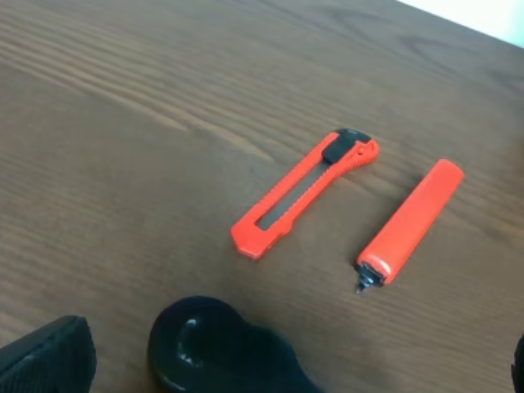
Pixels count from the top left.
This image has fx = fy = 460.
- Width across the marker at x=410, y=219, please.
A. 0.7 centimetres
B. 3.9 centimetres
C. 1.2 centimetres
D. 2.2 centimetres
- D
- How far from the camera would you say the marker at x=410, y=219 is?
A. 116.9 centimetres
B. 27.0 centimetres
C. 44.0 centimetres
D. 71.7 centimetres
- B
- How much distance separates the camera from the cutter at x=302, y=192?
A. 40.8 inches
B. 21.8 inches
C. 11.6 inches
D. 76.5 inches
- C
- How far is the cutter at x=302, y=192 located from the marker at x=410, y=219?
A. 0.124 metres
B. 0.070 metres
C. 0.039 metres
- B
